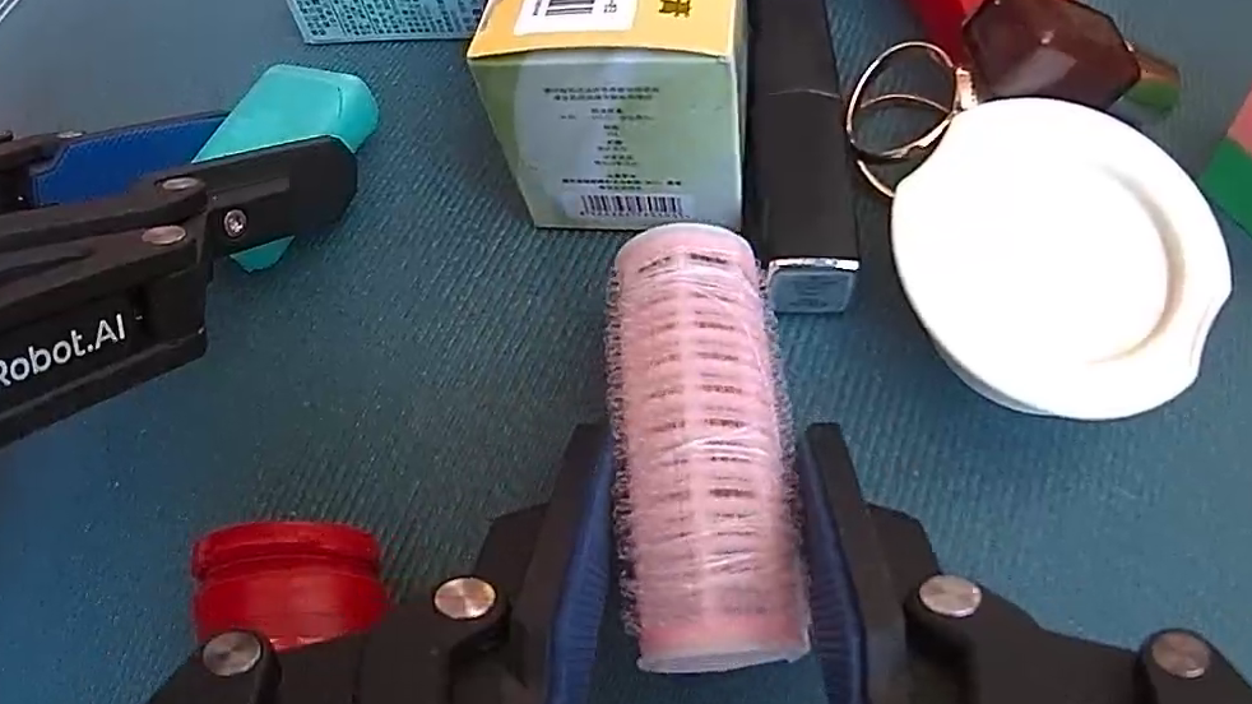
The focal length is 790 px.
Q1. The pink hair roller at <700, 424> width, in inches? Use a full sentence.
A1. A gripper closing on the pink hair roller at <700, 424> needs an opening of about 1.0 inches.

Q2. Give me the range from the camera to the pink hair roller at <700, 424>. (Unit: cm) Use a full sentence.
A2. The pink hair roller at <700, 424> sits 11.1 centimetres from the camera.

